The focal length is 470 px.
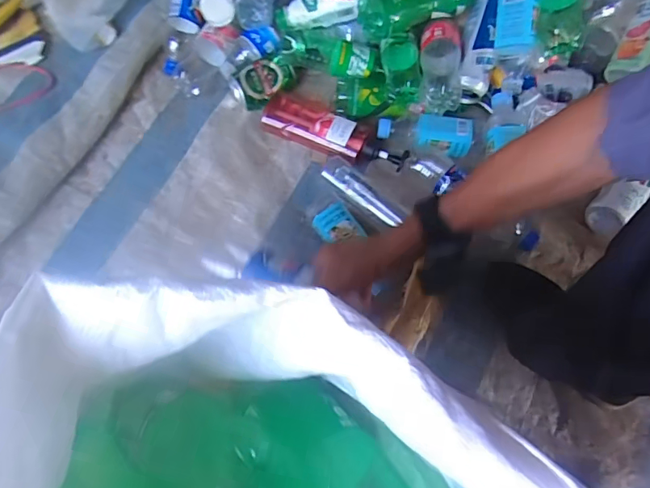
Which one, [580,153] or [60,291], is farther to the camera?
[580,153]

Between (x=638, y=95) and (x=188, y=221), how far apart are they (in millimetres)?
631

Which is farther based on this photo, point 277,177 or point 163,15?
point 163,15

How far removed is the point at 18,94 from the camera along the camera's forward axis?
0.859 meters

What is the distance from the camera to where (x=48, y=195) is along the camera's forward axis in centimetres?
78.2

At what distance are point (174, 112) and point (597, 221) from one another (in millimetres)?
735

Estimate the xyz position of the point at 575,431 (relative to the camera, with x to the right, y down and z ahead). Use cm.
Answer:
(34.4, 25.8, 64.8)

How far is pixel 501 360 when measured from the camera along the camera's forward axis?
26.22 inches

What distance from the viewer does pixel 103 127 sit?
0.839m

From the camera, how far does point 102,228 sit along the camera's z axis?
0.763 metres

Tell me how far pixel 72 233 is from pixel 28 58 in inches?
14.26

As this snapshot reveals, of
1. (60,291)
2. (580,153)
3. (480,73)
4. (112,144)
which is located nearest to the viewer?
(60,291)

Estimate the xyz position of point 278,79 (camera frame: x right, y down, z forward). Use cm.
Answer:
(-8.4, -29.3, 83.9)

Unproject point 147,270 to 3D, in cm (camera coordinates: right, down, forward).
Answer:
(-28.1, 4.1, 74.1)

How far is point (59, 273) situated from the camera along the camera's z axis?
74.1 centimetres

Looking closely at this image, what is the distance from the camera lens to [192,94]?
0.853 meters

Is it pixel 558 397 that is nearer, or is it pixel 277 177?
pixel 558 397

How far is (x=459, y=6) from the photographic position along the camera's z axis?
2.500 feet

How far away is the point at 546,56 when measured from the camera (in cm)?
73.4

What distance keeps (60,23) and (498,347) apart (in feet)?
3.097

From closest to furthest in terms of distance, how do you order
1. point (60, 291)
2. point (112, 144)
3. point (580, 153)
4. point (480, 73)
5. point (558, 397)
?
1. point (60, 291)
2. point (580, 153)
3. point (558, 397)
4. point (480, 73)
5. point (112, 144)

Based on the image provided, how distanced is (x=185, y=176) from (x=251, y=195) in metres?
0.124

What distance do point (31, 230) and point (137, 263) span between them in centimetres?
19.7
